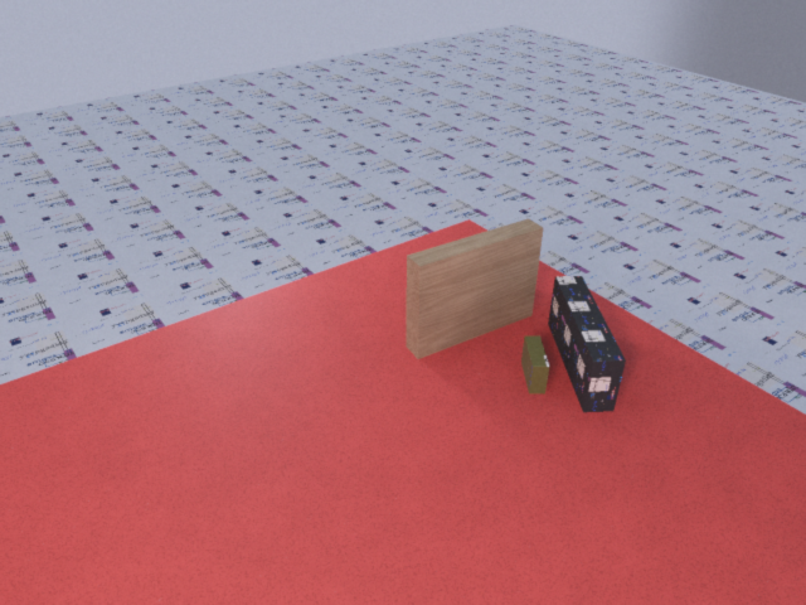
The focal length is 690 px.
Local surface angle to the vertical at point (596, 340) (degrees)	90 degrees
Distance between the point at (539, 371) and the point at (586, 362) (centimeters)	6.4 centimeters
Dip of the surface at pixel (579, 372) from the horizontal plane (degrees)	90 degrees
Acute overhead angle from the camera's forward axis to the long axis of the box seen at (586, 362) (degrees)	4 degrees
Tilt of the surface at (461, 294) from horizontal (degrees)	90 degrees
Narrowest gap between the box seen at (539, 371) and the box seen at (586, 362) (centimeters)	3.9 centimeters
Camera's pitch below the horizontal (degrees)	34 degrees
